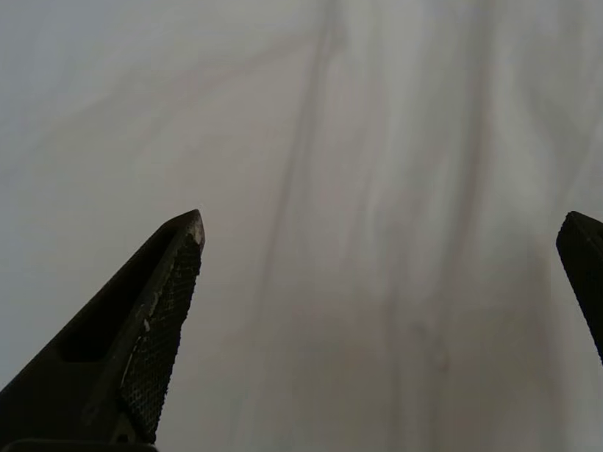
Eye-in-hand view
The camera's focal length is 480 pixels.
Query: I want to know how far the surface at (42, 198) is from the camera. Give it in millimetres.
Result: About 187 mm.
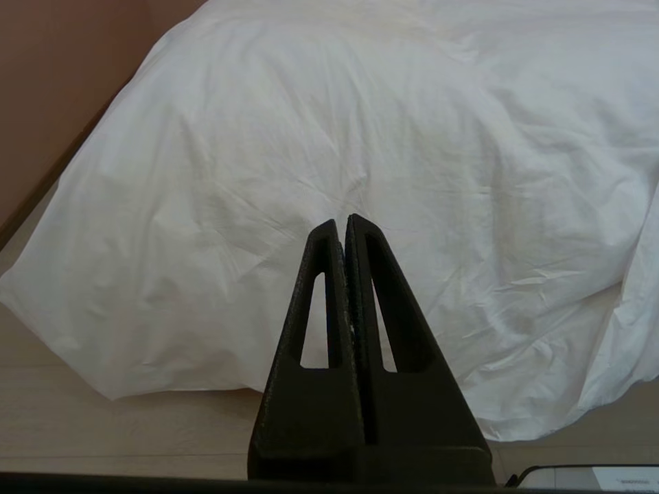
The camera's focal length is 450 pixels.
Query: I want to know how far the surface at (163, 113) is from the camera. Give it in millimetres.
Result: About 496 mm.
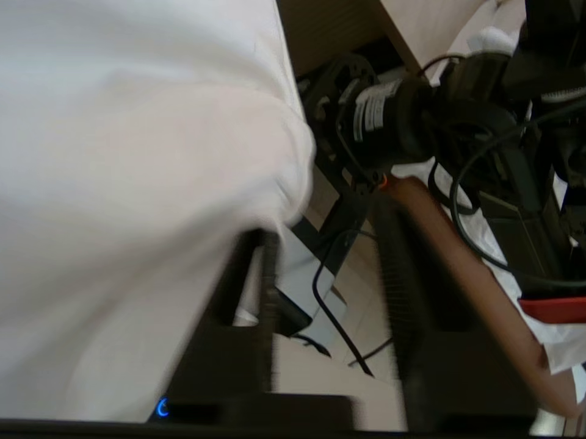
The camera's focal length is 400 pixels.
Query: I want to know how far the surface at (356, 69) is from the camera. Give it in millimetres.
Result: About 412 mm.
